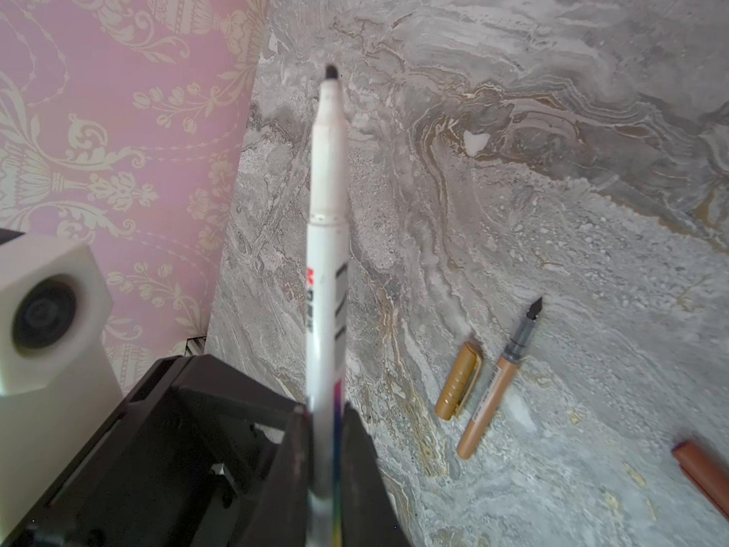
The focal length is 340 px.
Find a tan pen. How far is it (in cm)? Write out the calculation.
Pixel: (516, 347)
Edge pixels: (461, 458), (541, 298)
Apparent size = sqrt((541 - 461)**2 + (458 - 298)**2) = 179 px
True size ~ 12.3 cm
Depth = focal length * true size / apparent size = 340 * 12.3 / 179 = 23.4 cm
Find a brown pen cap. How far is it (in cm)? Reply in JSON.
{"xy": [725, 497], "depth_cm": 15.7}
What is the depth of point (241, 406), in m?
0.13
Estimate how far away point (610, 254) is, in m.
0.20
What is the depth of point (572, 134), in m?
0.22
